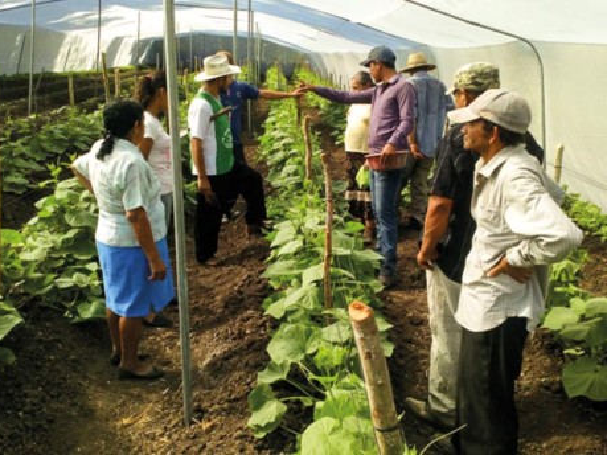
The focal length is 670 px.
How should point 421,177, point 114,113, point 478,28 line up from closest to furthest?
1. point 114,113
2. point 421,177
3. point 478,28

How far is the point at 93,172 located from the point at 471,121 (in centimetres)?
191

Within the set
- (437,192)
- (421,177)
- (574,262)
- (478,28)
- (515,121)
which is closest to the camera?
(515,121)

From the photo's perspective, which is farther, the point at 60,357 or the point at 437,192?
the point at 60,357

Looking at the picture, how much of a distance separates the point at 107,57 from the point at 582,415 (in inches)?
958

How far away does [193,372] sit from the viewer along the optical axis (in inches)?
149

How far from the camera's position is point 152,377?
12.2 feet

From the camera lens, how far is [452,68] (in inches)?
415

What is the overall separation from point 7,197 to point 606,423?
18.1ft

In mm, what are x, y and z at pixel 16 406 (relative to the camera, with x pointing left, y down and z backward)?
(1384, 865, -3263)

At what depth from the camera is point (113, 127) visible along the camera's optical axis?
3.31m

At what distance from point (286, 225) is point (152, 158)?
0.98m

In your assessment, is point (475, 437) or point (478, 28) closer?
point (475, 437)

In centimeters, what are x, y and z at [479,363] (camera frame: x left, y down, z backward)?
(-67, 51, -253)

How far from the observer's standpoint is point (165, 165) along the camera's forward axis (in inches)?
175

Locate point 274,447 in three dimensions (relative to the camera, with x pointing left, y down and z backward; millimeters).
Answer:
(124, 941, -2870)

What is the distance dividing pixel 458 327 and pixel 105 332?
2326 mm

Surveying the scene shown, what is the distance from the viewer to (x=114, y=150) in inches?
129

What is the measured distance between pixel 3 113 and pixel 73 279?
935 centimetres

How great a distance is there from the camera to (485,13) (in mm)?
6441

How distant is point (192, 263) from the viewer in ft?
18.2

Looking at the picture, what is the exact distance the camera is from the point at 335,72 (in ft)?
73.6

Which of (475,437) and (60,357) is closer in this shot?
(475,437)
